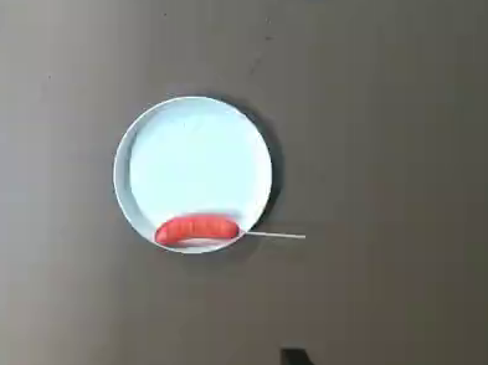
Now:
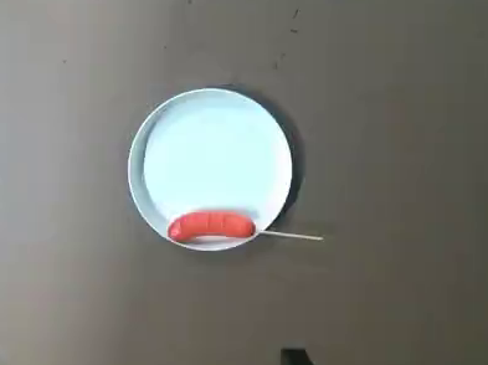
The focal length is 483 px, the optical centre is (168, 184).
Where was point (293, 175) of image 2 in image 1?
[274, 178]
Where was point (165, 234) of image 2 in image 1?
[152, 238]
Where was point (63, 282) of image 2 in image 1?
[56, 291]
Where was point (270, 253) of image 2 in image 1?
[255, 254]
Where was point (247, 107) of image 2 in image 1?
[227, 114]
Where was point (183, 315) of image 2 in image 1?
[173, 319]
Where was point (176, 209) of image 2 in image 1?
[162, 215]
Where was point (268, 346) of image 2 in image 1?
[261, 348]
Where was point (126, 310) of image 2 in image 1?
[117, 316]
